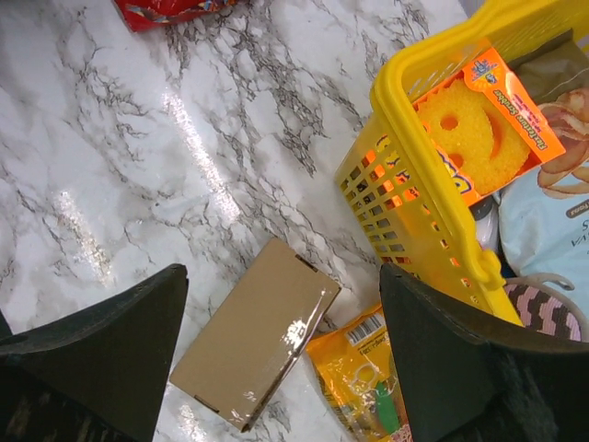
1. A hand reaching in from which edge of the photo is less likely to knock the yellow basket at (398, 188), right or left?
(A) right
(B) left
B
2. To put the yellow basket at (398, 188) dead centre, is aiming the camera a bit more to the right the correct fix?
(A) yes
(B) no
A
